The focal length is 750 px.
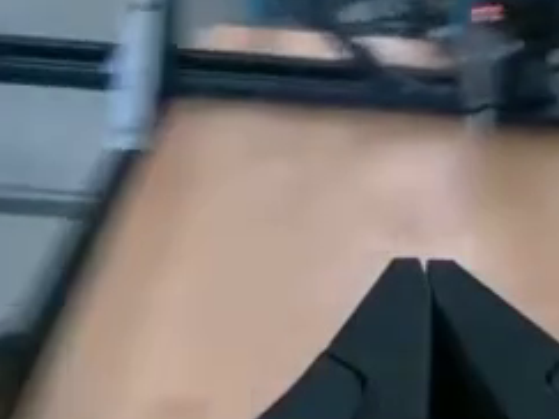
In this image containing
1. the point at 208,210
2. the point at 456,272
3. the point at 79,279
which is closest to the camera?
the point at 456,272

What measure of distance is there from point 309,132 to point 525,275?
24.6cm

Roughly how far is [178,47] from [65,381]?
14.75 inches

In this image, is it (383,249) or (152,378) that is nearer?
(152,378)

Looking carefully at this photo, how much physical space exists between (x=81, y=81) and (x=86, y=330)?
1.105 ft

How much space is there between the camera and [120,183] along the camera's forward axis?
23.86 inches

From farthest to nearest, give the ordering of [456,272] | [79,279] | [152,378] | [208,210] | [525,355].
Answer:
1. [208,210]
2. [79,279]
3. [152,378]
4. [456,272]
5. [525,355]

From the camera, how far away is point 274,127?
688 millimetres

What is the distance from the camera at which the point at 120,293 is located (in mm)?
502

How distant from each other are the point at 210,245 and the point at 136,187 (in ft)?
0.307

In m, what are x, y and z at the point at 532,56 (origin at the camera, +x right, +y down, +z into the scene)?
(0.244, -0.147, 0.691)

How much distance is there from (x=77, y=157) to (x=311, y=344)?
5.683 feet

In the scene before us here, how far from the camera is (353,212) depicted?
22.94 inches

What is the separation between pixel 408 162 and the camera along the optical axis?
2.123ft

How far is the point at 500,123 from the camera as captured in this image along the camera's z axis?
2.327ft

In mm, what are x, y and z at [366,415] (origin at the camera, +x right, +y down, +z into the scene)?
(8, 17, 64)

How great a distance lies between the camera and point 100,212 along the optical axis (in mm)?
573

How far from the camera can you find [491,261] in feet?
1.770

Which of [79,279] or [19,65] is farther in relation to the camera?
[19,65]

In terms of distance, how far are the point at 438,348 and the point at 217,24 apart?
0.777 m

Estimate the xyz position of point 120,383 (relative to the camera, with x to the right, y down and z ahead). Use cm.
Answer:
(-8.8, 9.8, 44.2)

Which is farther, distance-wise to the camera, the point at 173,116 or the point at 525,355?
the point at 173,116

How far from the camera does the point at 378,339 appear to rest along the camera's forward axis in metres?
0.078
